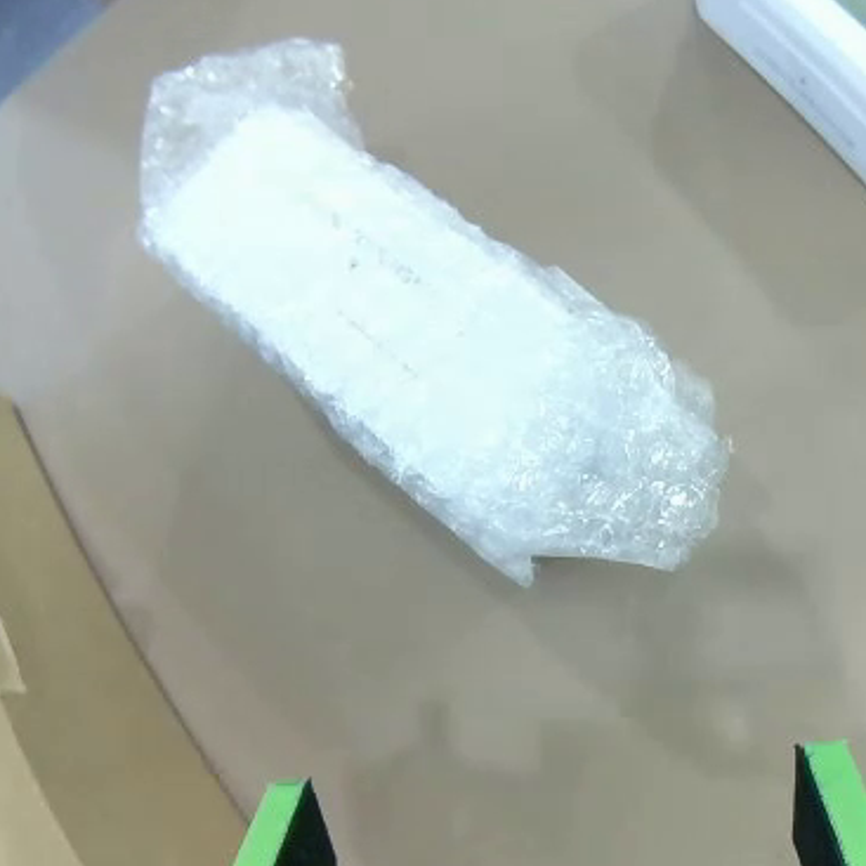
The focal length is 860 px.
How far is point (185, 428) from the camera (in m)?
0.28
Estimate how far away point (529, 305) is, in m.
0.18
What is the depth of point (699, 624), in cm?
24.4
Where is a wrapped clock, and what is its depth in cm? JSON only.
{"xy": [411, 326], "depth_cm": 18.3}
